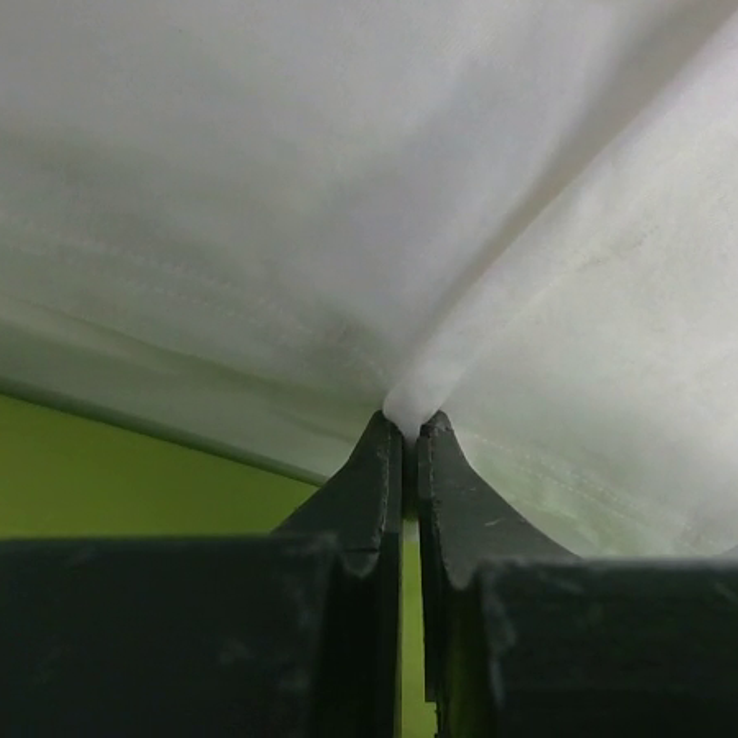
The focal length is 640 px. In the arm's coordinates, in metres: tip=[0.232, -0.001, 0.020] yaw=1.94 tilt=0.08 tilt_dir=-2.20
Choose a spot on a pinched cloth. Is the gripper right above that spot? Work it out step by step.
Pinched cloth: pixel (405, 399)
Spot straight below the gripper: (416, 389)
Offset right in the picture ≈ -0.002 m
Offset up in the picture ≈ 0.004 m
Picture right, in the arm's axes = (cos(yaw), sin(yaw)) = (cos(1.94), sin(1.94)) = (-0.361, 0.933)
Picture up, in the arm's axes = (-sin(yaw), cos(yaw)) = (-0.933, -0.361)
Move = offset right · picture right + offset up · picture up = -0.002 · (-0.361, 0.933) + 0.004 · (-0.933, -0.361) = (-0.003, -0.003) m
Goal = tip + move = (0.232, -0.001) + (-0.003, -0.003) = (0.229, -0.004) m
Distance to move = √((-0.003)² + (-0.003)²) = 0.004 m
Lined up (within 0.02 m)? 0.004 < 0.02, so yes
